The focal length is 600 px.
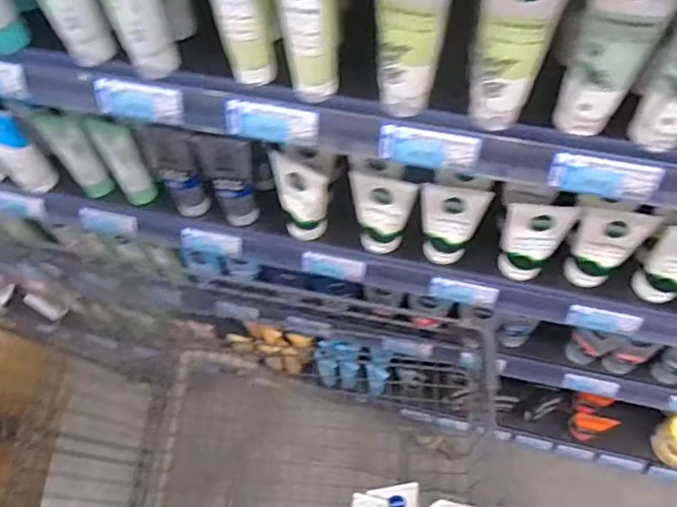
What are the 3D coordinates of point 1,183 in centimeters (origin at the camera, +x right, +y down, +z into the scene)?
(-48.0, -10.0, 85.9)

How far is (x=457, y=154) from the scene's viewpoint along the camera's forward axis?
20.71 inches

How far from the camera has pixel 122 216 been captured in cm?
85.6

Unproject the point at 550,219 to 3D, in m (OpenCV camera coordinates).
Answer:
(0.235, -0.037, 0.666)

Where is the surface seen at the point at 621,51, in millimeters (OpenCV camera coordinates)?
(198, -141, 422)

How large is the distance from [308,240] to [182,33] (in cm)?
32.5

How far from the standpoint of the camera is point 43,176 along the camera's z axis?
83.9cm

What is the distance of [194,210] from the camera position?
0.83 metres

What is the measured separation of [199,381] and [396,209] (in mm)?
1014

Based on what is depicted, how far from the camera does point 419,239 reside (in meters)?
0.78

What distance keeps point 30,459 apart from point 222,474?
744 millimetres

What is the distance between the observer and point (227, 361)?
1.10 m

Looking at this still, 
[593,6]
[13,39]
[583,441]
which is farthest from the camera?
[583,441]

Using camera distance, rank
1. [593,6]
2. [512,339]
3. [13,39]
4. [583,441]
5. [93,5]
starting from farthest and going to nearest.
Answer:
[583,441], [512,339], [13,39], [93,5], [593,6]

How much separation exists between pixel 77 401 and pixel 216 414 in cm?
52.3

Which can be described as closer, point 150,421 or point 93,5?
point 93,5

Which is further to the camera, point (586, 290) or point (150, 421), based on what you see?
point (150, 421)

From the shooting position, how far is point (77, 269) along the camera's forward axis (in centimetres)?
113.3

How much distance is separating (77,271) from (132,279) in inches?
4.05

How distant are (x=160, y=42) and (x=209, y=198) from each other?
31.5cm

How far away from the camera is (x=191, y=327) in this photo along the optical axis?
131.7 centimetres

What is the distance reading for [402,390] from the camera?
128.6cm

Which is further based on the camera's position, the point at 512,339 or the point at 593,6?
the point at 512,339
